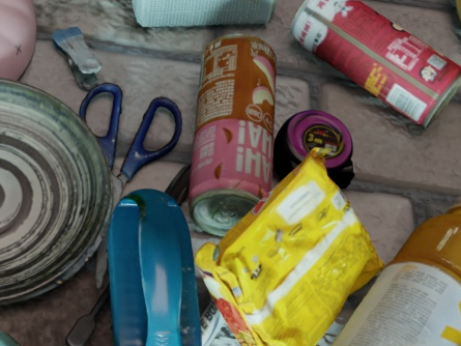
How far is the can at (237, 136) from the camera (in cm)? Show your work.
Edges: (231, 35), (222, 237)
Physical size: about 14.6 cm
Apparent size = sqrt((231 - 222)^2 + (237 - 35)^2) = 202 px
Focal length: about 950 px
Distance = focal length * physical size / apparent size = 950 * 14.6 / 202 = 68.7 cm
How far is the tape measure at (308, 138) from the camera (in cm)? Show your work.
Edges: (273, 149), (353, 149)
Physical size: about 5.8 cm
Apparent size = 353 - 273 = 80 px
Distance = focal length * physical size / apparent size = 950 * 5.8 / 80 = 68.9 cm
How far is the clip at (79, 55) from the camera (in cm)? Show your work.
Edges: (62, 29), (96, 86)
Physical size: about 5.1 cm
Apparent size = sqrt((96 - 62)^2 + (86 - 29)^2) = 66 px
Distance = focal length * physical size / apparent size = 950 * 5.1 / 66 = 73.4 cm
